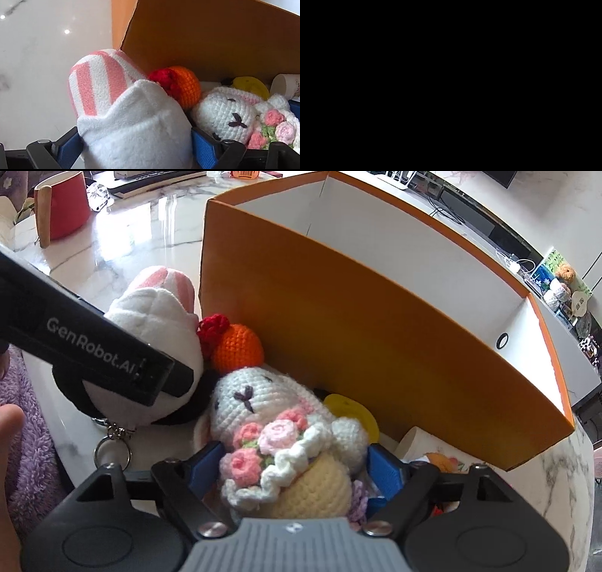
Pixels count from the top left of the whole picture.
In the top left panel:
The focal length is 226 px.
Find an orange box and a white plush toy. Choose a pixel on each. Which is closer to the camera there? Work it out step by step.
Orange box: at (220, 27), depth ≈ 16.3 cm
White plush toy: at (137, 136), depth ≈ 11.5 cm
Comparison: 11.5 < 16.3
Closer to the camera: white plush toy
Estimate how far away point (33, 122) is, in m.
0.170
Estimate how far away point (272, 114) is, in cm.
15.4
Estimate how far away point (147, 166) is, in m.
0.111
